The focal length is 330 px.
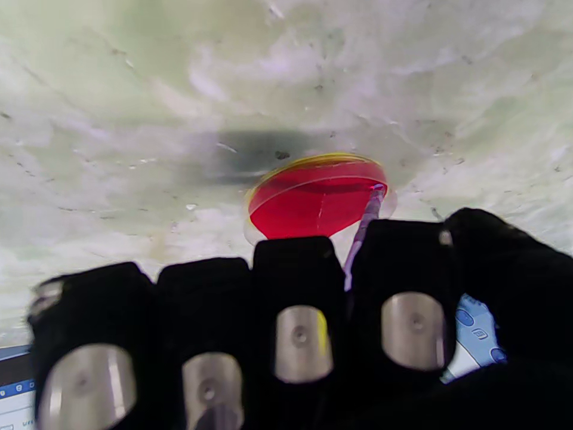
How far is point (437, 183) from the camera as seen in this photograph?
19.6 cm

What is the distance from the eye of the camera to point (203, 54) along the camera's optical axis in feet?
0.329

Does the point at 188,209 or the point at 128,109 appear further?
the point at 188,209

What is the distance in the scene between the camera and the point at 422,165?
17.6cm

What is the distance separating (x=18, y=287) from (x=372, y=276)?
0.257 meters

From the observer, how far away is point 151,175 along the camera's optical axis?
0.146 metres

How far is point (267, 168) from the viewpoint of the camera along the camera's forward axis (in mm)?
156

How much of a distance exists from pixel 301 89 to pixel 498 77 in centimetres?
8.1

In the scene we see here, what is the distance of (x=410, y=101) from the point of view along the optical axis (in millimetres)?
133

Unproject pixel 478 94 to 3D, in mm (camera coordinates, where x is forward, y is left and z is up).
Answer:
(135, -82, 51)

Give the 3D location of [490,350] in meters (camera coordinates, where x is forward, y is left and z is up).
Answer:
(0.456, -0.294, -0.195)

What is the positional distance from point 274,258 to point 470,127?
13.5 cm

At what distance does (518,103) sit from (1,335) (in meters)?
0.436

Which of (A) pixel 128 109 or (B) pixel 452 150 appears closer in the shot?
(A) pixel 128 109

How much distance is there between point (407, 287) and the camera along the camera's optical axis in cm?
5.9

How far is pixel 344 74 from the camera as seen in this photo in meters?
0.116
